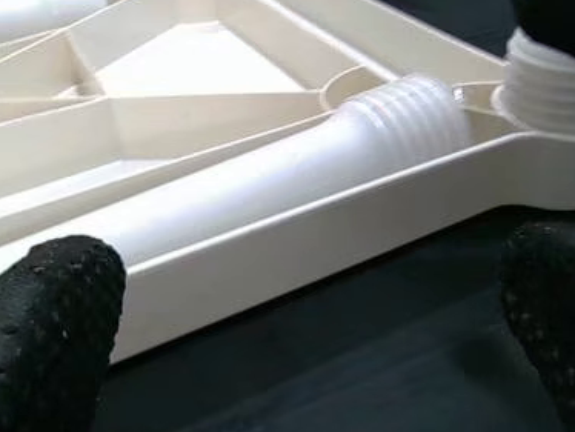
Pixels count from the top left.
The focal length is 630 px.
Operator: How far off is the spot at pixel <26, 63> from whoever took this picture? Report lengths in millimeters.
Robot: Maybe 325 millimeters.
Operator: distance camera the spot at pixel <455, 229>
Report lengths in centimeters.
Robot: It's about 24.6 centimeters away.
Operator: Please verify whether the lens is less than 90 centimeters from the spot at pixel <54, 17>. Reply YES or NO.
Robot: YES.
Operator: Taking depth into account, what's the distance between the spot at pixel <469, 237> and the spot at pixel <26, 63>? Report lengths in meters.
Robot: approx 0.238 meters
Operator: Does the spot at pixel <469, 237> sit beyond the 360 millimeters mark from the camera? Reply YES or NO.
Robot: NO.
